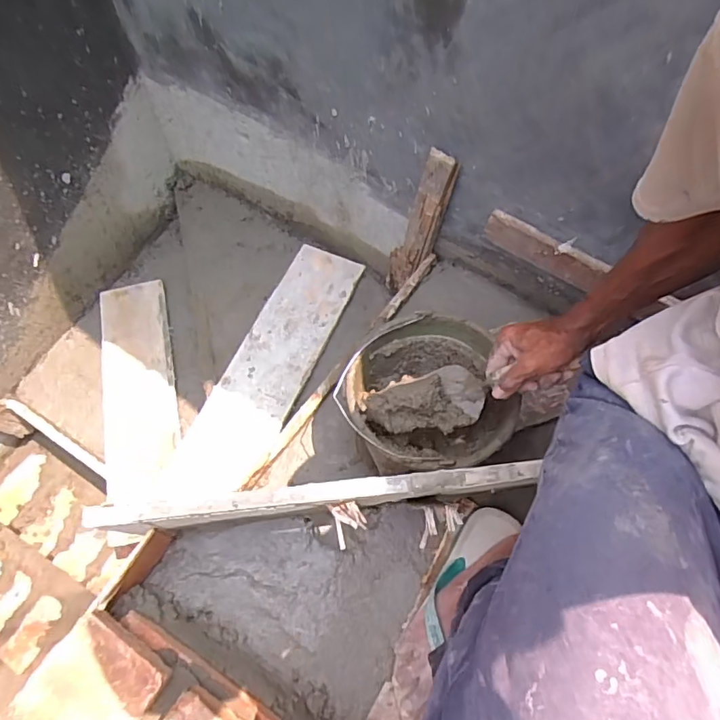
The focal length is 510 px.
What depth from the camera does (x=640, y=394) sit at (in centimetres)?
36.8

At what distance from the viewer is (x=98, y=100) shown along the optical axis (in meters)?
1.110

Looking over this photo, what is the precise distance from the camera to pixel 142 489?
1148 mm

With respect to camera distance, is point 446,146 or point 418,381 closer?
point 418,381

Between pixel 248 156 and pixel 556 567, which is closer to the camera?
pixel 556 567

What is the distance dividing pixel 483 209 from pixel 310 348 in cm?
48.1

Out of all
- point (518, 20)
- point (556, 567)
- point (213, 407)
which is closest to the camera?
point (556, 567)

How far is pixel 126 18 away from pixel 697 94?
1146mm

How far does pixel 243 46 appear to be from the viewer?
3.043 feet

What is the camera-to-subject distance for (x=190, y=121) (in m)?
1.206

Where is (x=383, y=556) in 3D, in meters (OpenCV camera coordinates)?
(0.029, 0.246, 0.643)

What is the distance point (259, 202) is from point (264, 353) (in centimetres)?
41.4

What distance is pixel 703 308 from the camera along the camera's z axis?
369 mm

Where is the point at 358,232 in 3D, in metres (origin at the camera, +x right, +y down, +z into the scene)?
(-0.004, -0.282, 1.136)

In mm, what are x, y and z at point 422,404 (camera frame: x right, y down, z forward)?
(81, 57, 658)

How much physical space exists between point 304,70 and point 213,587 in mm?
830

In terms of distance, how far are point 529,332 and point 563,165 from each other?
0.929ft

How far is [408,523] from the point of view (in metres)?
0.656

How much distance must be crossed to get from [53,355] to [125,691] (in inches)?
43.13

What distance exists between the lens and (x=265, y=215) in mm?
1300

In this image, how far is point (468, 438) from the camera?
74.8 cm

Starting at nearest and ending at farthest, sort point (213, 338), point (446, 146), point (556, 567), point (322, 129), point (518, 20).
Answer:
1. point (556, 567)
2. point (518, 20)
3. point (446, 146)
4. point (322, 129)
5. point (213, 338)

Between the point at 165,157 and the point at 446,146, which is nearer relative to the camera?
the point at 446,146
